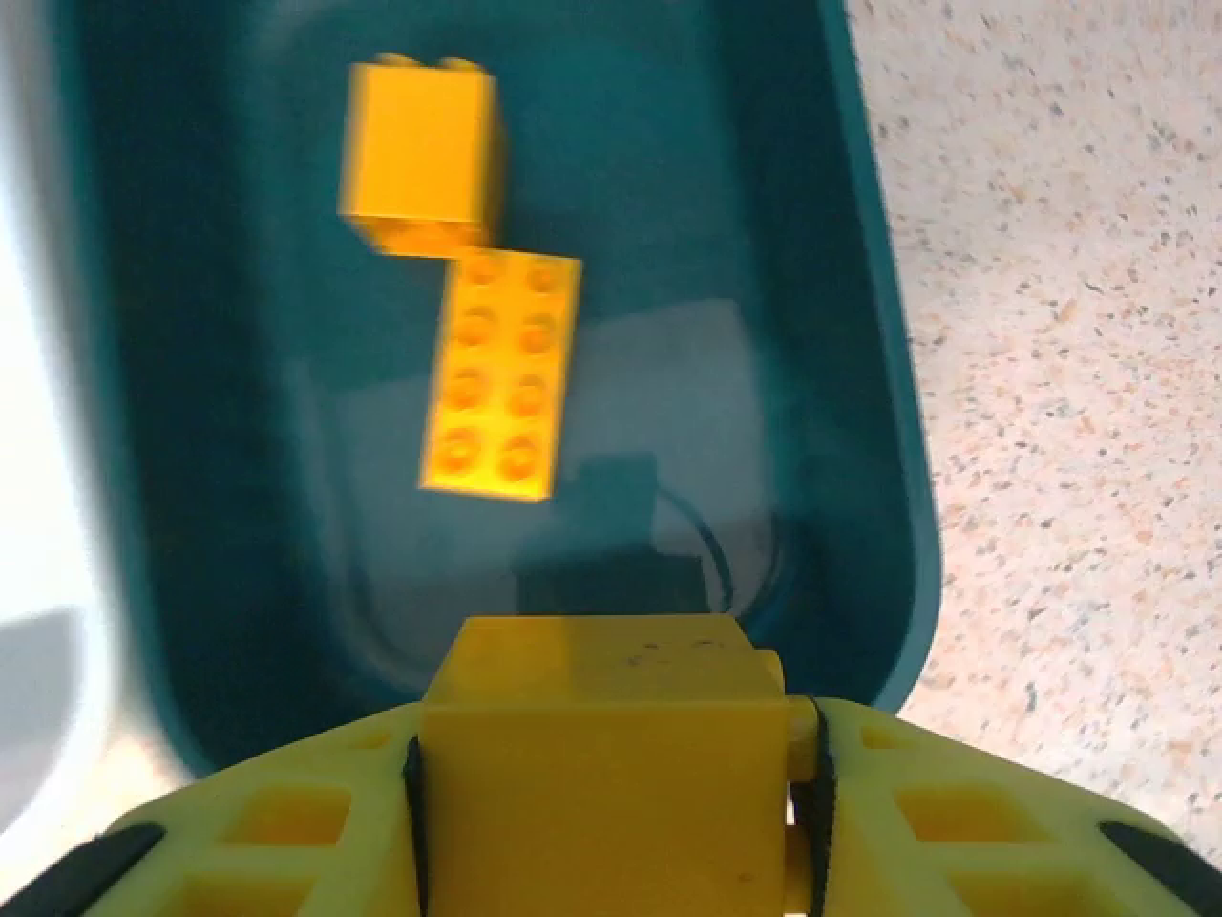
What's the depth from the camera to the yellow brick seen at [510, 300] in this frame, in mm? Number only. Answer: 192
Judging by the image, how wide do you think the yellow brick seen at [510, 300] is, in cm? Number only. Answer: 3.4
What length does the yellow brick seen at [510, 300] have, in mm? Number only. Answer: 63
